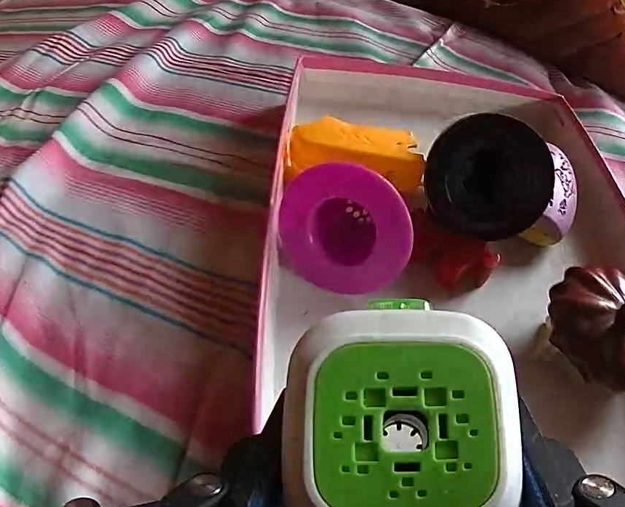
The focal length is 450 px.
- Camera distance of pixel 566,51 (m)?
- 0.345 metres
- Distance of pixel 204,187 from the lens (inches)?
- 9.4 inches
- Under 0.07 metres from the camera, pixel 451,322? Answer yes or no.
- no
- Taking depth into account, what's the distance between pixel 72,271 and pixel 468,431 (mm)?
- 199 millimetres
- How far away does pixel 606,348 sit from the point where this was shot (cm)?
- 14.3 centimetres
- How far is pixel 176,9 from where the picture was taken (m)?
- 0.388 metres
